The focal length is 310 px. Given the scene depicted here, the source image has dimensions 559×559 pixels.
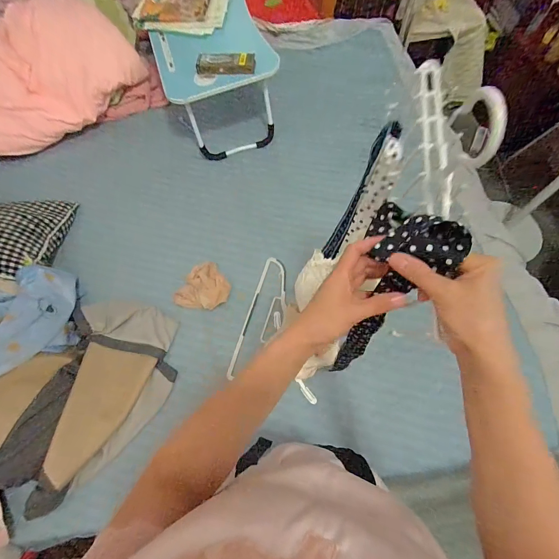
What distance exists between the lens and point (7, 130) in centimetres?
114.3

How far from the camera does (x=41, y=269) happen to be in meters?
0.902

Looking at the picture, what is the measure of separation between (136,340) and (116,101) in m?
1.025

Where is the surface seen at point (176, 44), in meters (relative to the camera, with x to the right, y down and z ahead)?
(-0.371, -0.819, 1.140)

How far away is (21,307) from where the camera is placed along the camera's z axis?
74.4cm

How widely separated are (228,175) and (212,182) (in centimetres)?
6.5

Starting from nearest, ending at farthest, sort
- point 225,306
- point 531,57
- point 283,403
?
1. point 283,403
2. point 225,306
3. point 531,57

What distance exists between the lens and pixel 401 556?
23.2 cm

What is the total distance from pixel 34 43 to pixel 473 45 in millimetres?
1962

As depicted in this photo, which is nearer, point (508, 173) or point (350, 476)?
point (350, 476)

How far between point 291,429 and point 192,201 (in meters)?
0.876

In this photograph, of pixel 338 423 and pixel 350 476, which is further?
pixel 338 423

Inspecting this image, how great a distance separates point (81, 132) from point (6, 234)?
0.590m

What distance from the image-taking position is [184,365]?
2.896ft

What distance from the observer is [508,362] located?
0.279m

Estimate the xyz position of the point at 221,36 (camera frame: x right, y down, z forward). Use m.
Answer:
(-0.211, -0.828, 1.130)

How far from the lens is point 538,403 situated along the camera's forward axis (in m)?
0.845

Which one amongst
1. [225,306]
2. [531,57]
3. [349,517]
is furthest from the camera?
[531,57]

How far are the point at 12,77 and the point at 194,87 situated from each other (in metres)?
0.730

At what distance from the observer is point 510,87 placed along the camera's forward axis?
1.808 meters

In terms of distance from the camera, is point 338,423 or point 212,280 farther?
point 212,280

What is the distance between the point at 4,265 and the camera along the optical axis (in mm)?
851

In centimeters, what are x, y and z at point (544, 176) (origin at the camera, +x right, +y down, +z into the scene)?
(116.1, -44.3, 152.1)
